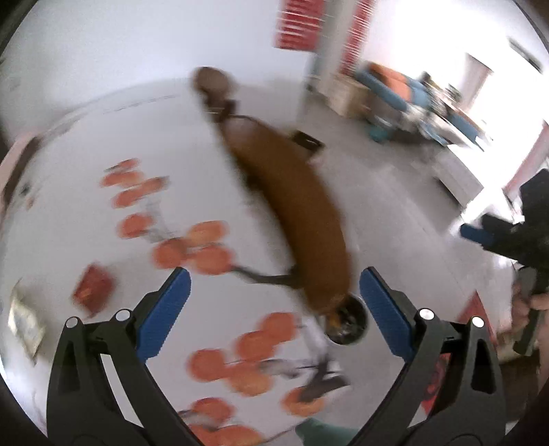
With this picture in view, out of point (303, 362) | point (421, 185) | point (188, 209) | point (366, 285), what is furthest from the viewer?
point (421, 185)

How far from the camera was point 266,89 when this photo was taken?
3.562 ft

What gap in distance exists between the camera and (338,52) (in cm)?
200.6

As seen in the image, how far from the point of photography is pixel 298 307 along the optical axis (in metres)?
0.274

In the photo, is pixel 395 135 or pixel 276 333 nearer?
pixel 276 333

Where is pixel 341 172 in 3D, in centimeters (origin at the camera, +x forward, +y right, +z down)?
(168.6, 56.3, -42.0)

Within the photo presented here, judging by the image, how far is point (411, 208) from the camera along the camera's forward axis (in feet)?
5.204

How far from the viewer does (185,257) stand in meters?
0.290

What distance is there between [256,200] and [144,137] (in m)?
0.367

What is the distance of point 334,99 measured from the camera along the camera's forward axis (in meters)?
2.413

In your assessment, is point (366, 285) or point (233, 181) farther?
point (233, 181)

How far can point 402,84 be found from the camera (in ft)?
7.086

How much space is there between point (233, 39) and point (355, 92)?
1.943m

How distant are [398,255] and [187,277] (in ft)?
4.838

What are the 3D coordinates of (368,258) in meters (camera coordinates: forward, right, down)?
(1.222, 0.582, 0.225)

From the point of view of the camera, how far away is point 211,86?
603 mm

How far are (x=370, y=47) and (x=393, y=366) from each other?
3488 millimetres
